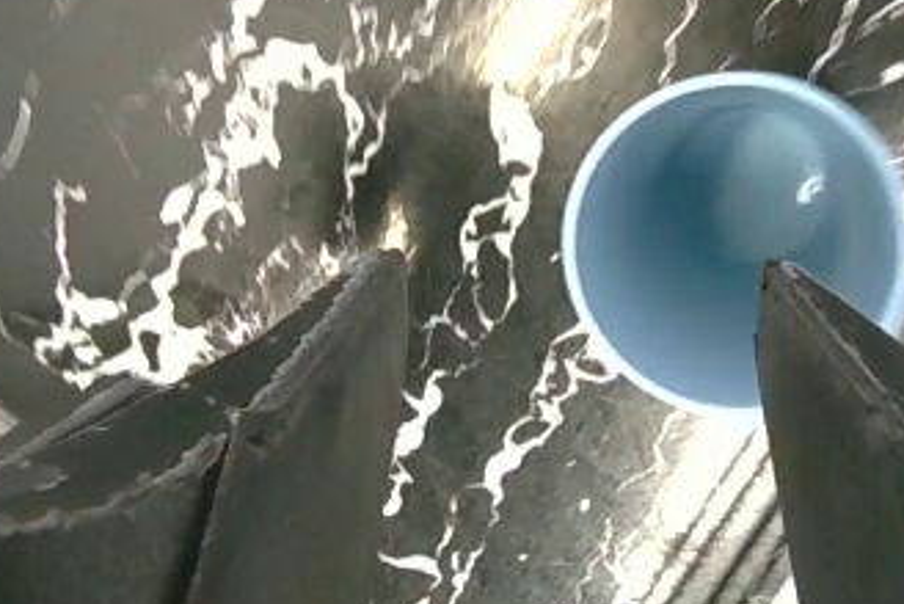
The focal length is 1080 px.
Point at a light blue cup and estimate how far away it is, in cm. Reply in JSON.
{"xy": [726, 175], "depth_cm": 34.3}
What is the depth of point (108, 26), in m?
0.380
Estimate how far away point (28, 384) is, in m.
0.402
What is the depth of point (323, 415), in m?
0.106
